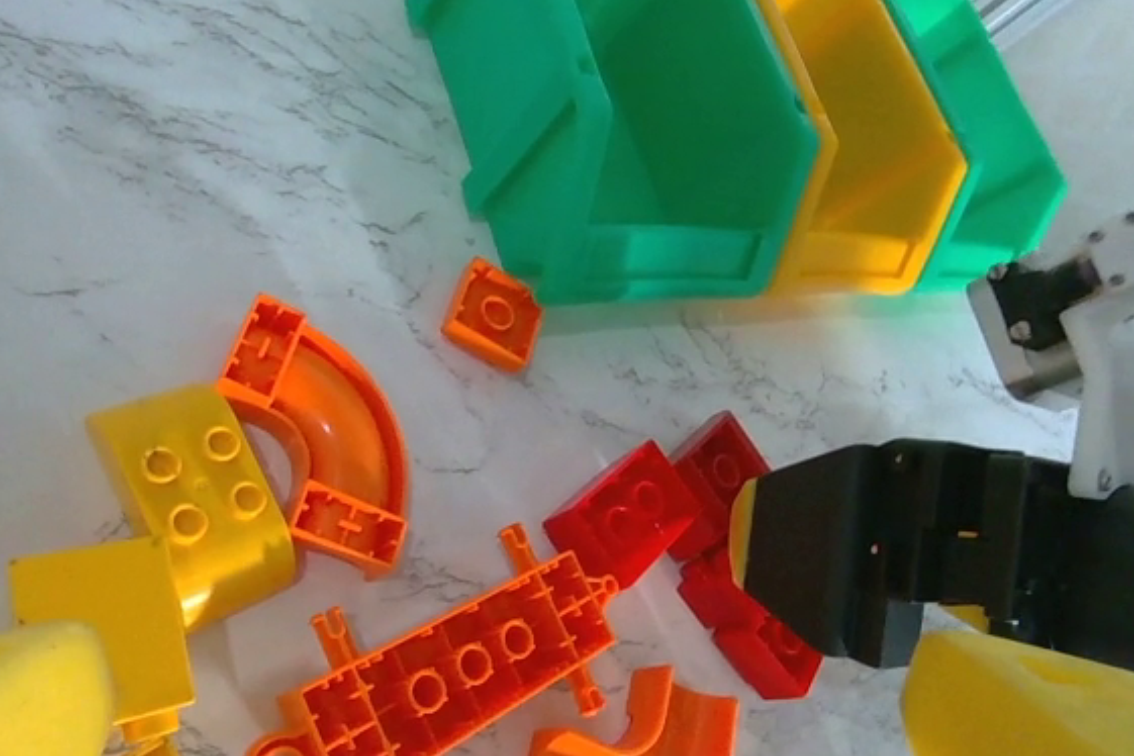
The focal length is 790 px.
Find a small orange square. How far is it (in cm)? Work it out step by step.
Position in the image: (494, 314)
Opposite edges: (456, 295), (535, 340)
Apparent size = √((535 − 456)² + (340 − 295)²) = 91 px
True size ≈ 3.3 cm
Depth = focal length × true size / apparent size = 790 × 3.3 / 91 = 28.6 cm
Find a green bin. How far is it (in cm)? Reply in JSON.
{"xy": [643, 142], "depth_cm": 37.4}
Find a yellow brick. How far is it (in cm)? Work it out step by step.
Position in the image: (189, 480)
Opposite edges: (149, 398), (248, 604)
Apparent size = √((248 − 149)² + (604 − 398)²) = 229 px
True size ≈ 6.0 cm
Depth = focal length × true size / apparent size = 790 × 6.0 / 229 = 20.7 cm
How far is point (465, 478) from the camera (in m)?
0.27
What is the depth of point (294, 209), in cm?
26.8
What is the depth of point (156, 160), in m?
0.25
